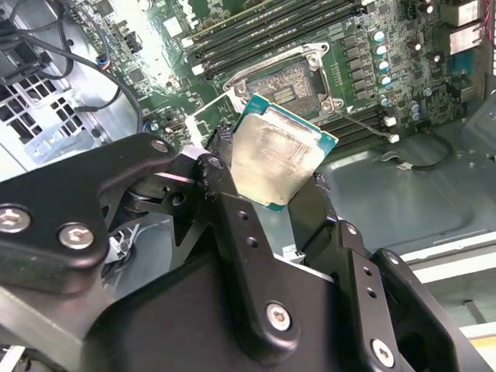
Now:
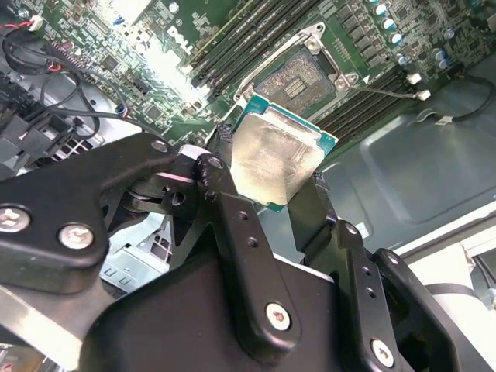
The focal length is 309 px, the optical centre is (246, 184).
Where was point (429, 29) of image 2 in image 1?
[414, 82]
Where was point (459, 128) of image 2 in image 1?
[415, 176]
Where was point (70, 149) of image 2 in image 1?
[30, 85]
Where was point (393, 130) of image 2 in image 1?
[358, 162]
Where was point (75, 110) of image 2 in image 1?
[49, 44]
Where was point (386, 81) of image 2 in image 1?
[365, 116]
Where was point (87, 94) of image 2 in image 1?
[66, 32]
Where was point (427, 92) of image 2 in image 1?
[396, 136]
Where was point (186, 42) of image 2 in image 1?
[193, 15]
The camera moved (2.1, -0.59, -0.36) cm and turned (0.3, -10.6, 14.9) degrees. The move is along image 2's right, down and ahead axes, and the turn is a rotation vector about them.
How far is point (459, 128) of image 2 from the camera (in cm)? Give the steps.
Match in image 1: (415, 176)
Lens distortion: small
Without the rotation = (415, 176) rotated by (-0.3, 10.6, -14.9) degrees = (489, 120)
Shift in x = 489 - 459 = 30 px
Pixels from centre = 489 - 246 = 243 px
Depth = (focal length * move right - pixels from centre * move ahead) / shift = (309 * 2.1 - 243 * (-0.36)) / 30 = (648.9 - (-87.48)) / 30 = 736.38 / 30 = 24.5 cm
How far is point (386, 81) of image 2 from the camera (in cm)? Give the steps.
Match in image 1: (365, 116)
Lens distortion: small
Without the rotation = (365, 116) rotated by (-0.3, 10.6, -14.9) degrees = (411, 73)
Shift in x = 411 - 386 = 25 px
Pixels from centre = 411 - 246 = 165 px
Depth = (focal length * move right - pixels from centre * move ahead) / shift = (309 * 2.1 - 165 * (-0.36)) / 25 = (648.9 - (-59.4)) / 25 = 708.3 / 25 = 28.3 cm
